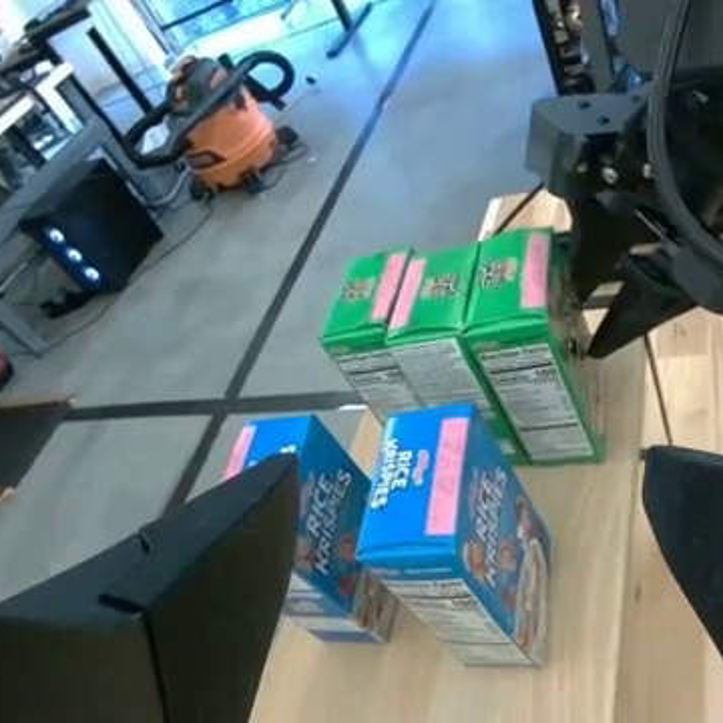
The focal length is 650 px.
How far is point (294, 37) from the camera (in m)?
4.265
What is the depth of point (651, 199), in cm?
31.7
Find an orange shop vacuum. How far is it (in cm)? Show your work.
Pixel: (231, 143)
Endpoints: (205, 60), (216, 192)
Apparent size = √((216 − 205)² + (192 − 60)²) = 132 px
Real size ≈ 63.0 cm
Distance = focal length × real size ÷ apparent size = 650 × 63.0 ÷ 132 = 310.2 cm
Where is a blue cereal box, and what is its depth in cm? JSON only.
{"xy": [454, 543], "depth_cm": 24.6}
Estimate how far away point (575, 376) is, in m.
0.345
